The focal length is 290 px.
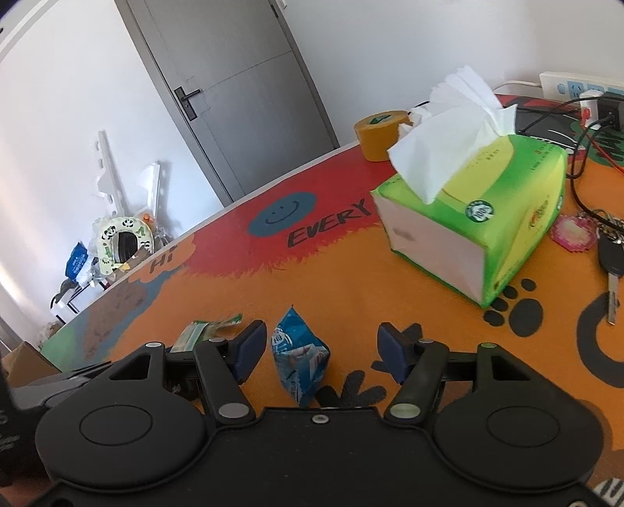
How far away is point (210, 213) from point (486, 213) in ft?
6.189

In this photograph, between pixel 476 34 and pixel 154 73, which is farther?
pixel 154 73

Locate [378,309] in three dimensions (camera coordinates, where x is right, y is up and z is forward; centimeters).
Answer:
(3.9, -3.5, 19.5)

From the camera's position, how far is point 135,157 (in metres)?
1.458

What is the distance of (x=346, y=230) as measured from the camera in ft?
0.918

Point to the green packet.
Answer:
[195, 331]

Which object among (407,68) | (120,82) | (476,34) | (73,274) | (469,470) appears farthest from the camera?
(73,274)

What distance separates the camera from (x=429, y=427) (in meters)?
0.051

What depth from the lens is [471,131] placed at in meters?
0.159

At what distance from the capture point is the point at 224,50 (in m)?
1.343

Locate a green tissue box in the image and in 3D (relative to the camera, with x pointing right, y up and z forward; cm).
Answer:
(487, 218), at (8.5, 2.0, 13.0)

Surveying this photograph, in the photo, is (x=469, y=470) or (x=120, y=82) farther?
(x=120, y=82)

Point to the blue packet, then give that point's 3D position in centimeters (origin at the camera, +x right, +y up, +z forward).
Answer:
[298, 351], at (-1.0, -4.4, 13.2)

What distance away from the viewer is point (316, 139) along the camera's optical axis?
182.3 centimetres

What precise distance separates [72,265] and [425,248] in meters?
2.208

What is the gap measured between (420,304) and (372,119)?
11.88 inches

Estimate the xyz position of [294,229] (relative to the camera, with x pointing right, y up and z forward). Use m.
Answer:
(-0.029, 0.032, 0.322)

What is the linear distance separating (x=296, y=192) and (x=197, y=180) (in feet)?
5.038

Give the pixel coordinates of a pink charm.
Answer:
[575,233]

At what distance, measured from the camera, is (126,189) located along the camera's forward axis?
4.996 ft

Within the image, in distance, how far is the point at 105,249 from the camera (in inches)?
52.43

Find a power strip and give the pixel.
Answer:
(577, 83)
